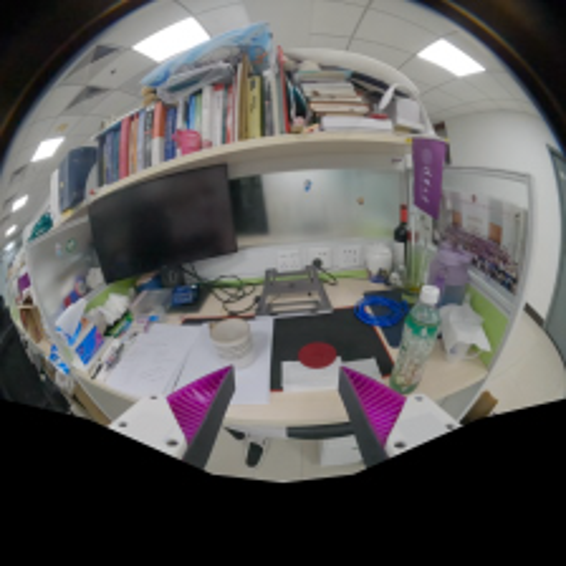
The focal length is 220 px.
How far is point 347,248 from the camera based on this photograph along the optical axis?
2.562 feet

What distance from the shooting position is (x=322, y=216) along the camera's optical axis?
2.522 feet

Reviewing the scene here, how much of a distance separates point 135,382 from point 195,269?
0.534 meters

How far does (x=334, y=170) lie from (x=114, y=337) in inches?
37.61

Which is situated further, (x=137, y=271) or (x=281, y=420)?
(x=137, y=271)

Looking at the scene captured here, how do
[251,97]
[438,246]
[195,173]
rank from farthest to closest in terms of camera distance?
[195,173]
[438,246]
[251,97]

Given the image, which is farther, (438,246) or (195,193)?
(195,193)

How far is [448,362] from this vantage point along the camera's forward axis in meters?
0.364

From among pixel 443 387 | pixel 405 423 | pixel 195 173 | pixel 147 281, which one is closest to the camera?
pixel 405 423

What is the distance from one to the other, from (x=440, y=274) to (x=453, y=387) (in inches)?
9.90

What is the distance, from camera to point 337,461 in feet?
2.160

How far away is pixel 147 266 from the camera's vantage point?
0.688 metres

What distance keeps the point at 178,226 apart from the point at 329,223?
537 millimetres

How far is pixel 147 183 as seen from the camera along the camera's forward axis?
575mm

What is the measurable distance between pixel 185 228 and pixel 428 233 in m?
0.788

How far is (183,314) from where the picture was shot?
70.0 cm

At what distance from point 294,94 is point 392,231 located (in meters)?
0.608

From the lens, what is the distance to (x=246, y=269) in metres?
0.841

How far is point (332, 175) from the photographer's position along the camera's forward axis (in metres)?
0.704

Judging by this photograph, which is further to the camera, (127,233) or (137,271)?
(137,271)

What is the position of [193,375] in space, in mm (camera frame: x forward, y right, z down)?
(437, -204, 209)

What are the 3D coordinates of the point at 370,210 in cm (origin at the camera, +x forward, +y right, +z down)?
(74.7, 32.0, -26.4)

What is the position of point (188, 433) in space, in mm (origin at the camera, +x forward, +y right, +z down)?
(72, -42, 66)
